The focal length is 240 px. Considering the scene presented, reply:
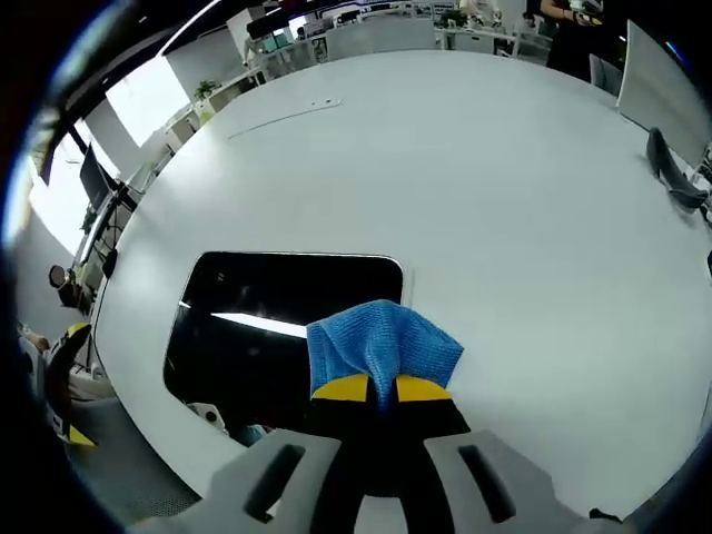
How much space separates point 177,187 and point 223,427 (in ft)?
1.65

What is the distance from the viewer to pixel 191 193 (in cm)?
31.9

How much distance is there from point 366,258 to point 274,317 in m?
0.08

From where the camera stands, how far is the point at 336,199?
208 mm

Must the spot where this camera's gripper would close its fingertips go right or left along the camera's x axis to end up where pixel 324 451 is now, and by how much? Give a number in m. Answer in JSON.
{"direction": "left", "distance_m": 0.024}

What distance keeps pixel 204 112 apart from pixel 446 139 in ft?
13.84

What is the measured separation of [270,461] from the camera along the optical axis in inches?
1.70

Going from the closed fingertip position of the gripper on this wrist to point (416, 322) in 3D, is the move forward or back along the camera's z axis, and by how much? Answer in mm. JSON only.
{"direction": "back", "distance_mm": 18}

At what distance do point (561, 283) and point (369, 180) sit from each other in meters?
0.19

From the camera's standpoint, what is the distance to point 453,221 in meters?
0.17

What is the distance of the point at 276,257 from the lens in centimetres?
18.7

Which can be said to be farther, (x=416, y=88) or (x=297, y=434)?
(x=416, y=88)

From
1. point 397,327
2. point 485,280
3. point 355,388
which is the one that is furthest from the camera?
point 485,280

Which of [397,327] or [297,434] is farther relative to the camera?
[397,327]

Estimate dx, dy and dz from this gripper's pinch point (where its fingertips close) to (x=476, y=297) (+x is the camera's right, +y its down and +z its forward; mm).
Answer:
(59, -38, 12)

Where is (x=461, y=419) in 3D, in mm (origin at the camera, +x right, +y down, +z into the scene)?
(34, 54, 67)

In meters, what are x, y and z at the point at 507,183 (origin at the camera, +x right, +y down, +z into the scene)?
(0.131, -0.082, 0.180)

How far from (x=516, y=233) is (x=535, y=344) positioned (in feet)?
0.28

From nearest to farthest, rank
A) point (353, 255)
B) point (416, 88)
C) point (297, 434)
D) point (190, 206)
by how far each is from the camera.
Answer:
1. point (297, 434)
2. point (353, 255)
3. point (190, 206)
4. point (416, 88)

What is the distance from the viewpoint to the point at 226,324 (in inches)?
6.50

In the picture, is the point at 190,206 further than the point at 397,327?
Yes

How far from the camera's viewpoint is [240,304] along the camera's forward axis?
0.17 meters

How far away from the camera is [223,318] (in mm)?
169

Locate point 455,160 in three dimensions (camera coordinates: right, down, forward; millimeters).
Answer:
(88, -111, 205)

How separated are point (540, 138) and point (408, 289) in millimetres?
279

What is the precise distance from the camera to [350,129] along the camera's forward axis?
0.28 m

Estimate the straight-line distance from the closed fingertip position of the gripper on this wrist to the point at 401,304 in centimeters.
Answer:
4.0
